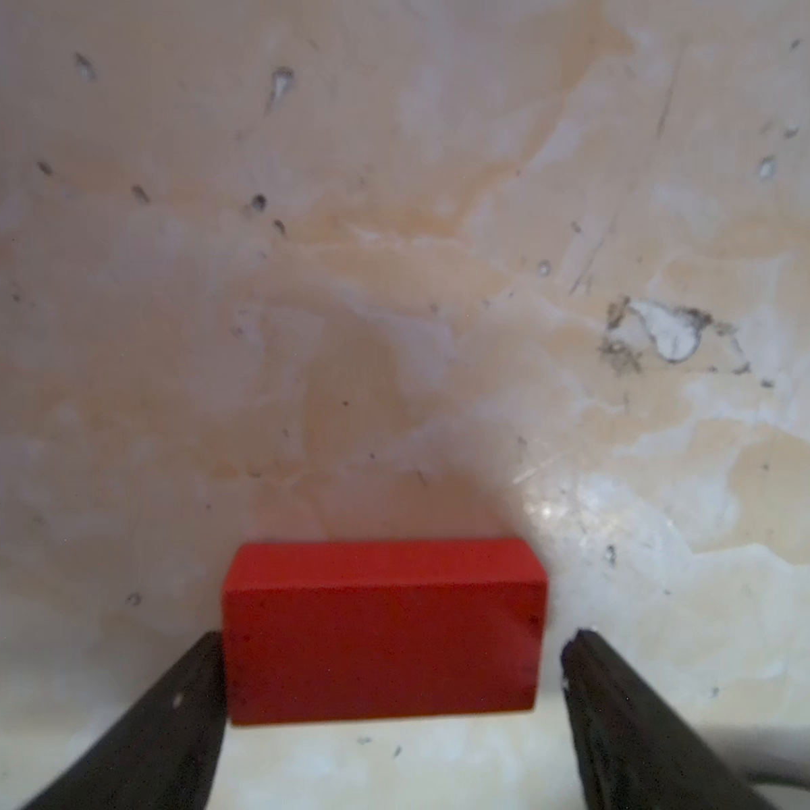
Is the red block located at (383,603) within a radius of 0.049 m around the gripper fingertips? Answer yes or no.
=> Yes
